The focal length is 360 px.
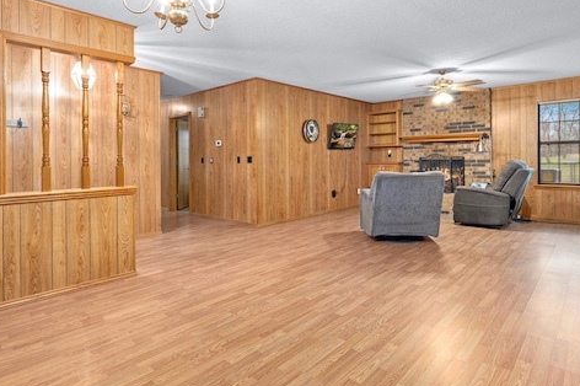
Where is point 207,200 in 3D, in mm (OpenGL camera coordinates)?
(-1652, -153, -7277)

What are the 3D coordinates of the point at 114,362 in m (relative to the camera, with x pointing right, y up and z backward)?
(-0.96, -0.92, -2.03)

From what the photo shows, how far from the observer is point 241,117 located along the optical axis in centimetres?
639

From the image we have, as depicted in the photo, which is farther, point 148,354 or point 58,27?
point 58,27

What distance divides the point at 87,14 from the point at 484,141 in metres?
6.81

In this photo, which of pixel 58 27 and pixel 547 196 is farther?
pixel 547 196

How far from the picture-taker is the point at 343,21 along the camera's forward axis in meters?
3.55

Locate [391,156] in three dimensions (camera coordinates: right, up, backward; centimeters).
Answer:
(245, 88, -863)

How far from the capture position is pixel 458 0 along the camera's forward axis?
10.0 feet

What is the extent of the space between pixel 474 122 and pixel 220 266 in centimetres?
591

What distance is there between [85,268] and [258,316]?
5.83 feet

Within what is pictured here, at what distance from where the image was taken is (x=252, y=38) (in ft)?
13.3

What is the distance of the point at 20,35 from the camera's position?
9.74 ft

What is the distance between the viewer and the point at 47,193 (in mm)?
3063

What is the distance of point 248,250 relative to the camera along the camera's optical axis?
447cm

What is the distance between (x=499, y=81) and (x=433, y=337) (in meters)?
5.72

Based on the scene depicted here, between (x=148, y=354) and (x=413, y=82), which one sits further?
(x=413, y=82)

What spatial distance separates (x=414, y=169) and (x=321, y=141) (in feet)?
7.49

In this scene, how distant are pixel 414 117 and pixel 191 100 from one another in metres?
4.90

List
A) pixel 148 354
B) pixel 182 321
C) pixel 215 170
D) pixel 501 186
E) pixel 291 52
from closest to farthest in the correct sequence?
pixel 148 354
pixel 182 321
pixel 291 52
pixel 501 186
pixel 215 170

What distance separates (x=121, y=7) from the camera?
3.24 m

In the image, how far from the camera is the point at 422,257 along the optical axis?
157 inches

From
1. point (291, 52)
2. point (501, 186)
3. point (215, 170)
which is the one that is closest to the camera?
point (291, 52)
